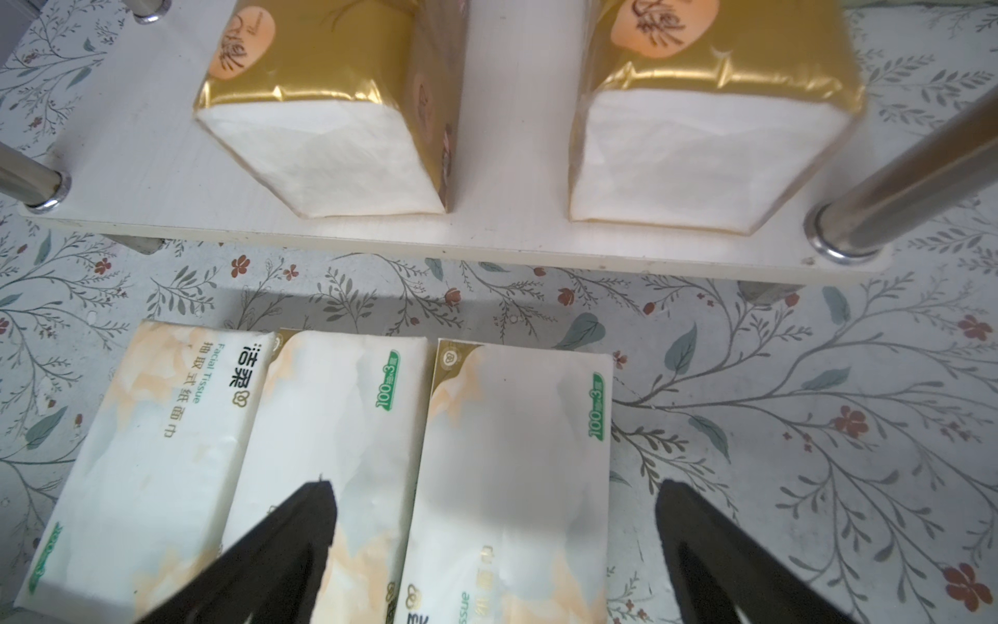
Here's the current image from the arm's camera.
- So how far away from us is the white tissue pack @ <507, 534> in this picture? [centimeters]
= 14.5
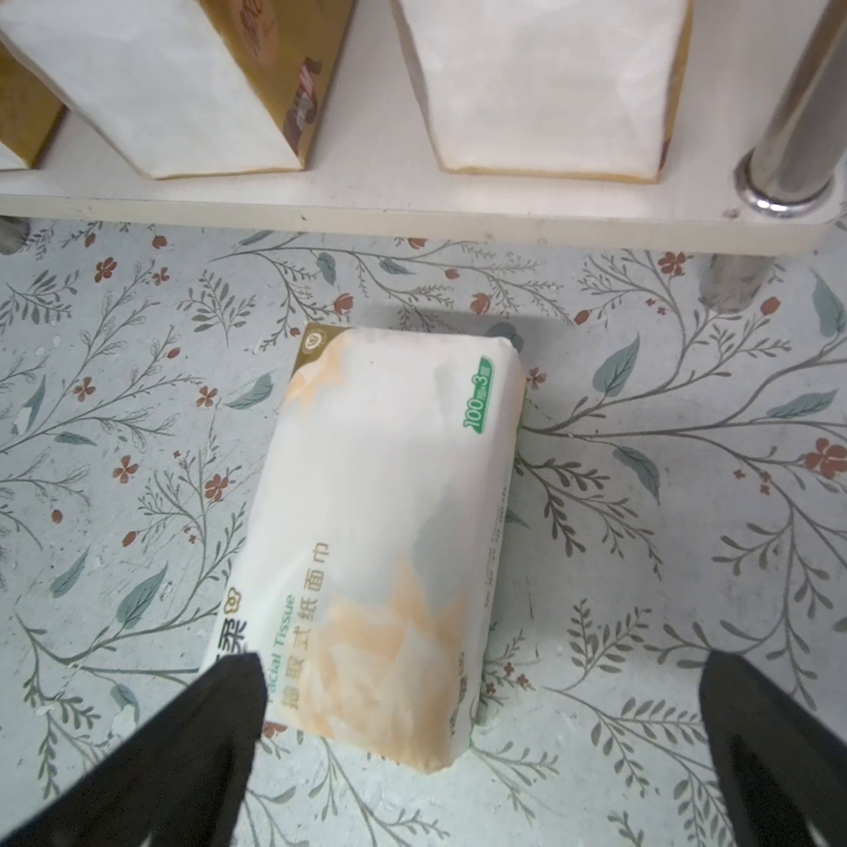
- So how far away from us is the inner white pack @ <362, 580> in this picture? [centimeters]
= 15.5
